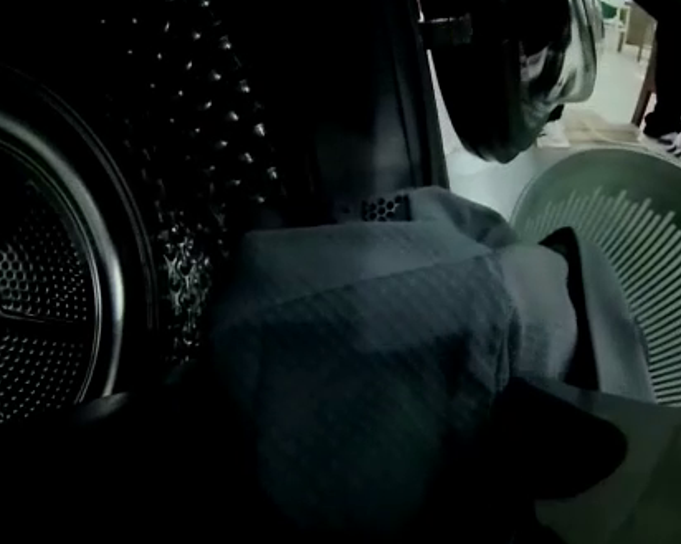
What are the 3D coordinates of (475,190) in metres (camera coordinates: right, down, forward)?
(0.343, -0.207, 0.574)

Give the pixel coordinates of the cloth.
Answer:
[359, 356]

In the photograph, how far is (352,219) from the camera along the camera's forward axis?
0.165 m

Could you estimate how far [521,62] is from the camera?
0.420ft

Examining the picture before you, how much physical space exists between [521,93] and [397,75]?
13.4 centimetres

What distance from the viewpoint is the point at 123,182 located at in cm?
31.7

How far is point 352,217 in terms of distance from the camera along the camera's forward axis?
165mm

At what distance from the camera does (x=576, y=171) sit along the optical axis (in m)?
0.205

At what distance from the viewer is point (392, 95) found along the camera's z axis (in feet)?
0.407

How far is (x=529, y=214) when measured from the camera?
0.229 m

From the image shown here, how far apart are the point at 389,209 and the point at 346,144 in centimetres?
5.1

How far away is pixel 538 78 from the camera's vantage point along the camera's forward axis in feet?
0.451

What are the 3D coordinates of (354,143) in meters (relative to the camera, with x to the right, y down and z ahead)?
(0.009, -0.083, 0.149)
